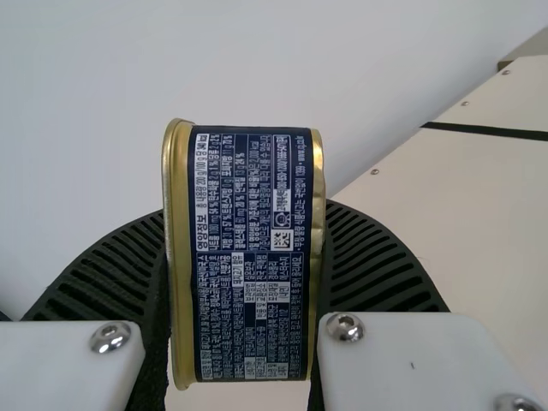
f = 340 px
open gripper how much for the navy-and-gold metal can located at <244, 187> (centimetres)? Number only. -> 4.6
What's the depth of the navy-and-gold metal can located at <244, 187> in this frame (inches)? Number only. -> 3.8
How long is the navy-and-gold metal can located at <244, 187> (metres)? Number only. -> 0.080
